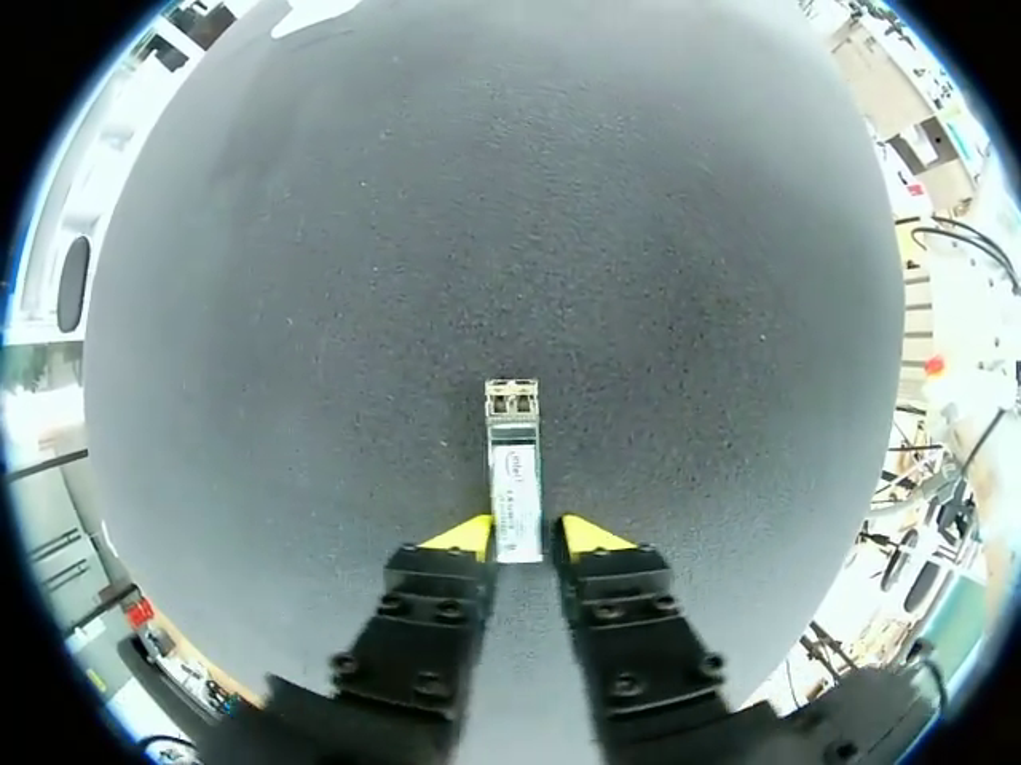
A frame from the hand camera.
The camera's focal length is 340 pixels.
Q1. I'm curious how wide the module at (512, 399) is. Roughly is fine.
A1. 14 mm.

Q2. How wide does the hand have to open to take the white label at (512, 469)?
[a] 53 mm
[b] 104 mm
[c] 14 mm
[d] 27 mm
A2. c

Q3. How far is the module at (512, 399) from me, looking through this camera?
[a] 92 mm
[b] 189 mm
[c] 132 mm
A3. a

